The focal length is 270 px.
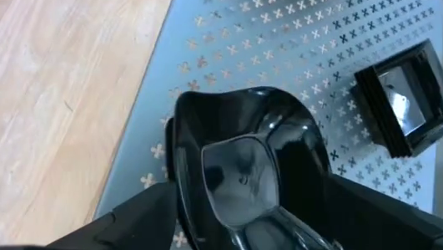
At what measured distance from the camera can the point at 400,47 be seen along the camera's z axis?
0.725 feet

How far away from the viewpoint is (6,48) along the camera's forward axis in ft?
0.842

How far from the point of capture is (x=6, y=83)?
251 mm

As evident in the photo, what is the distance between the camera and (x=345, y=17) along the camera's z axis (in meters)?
0.204

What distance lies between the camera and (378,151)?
0.190 meters

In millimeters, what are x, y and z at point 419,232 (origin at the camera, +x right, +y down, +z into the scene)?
(45, 24, 59)

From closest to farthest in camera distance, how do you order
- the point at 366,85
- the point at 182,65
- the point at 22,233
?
the point at 182,65
the point at 366,85
the point at 22,233

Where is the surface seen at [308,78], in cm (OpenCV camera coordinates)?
(5.8, -3.1, 18.1)

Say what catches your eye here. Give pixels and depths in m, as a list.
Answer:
- rounded glossy black mini plate (243, 180): 0.125 m

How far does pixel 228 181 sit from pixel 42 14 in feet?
0.891

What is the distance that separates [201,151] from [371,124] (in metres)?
0.138

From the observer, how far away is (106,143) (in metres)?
0.272

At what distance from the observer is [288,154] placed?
0.130 m

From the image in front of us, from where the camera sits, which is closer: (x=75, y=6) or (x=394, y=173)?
(x=394, y=173)

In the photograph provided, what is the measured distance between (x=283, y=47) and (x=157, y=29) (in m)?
0.187

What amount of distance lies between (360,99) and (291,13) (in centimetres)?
7.7

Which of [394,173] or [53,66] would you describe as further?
[53,66]

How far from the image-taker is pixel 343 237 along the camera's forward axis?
90mm
